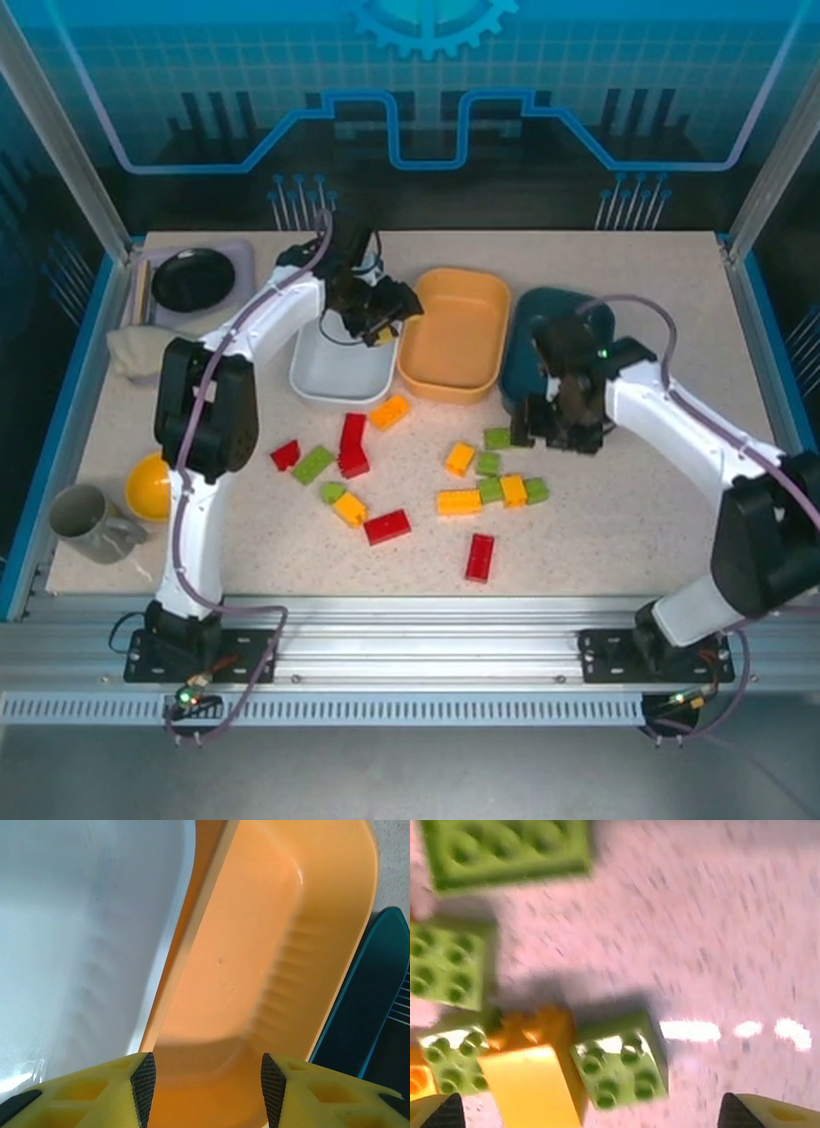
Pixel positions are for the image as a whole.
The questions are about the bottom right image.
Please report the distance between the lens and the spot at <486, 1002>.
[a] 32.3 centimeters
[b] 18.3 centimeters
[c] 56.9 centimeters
[b] 18.3 centimeters
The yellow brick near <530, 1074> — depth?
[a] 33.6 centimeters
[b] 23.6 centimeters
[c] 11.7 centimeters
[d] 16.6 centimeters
[d] 16.6 centimeters
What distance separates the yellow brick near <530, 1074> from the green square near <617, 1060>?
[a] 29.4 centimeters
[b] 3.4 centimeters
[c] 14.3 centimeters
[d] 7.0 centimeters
[b] 3.4 centimeters
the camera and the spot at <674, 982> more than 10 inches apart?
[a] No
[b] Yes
[a] No
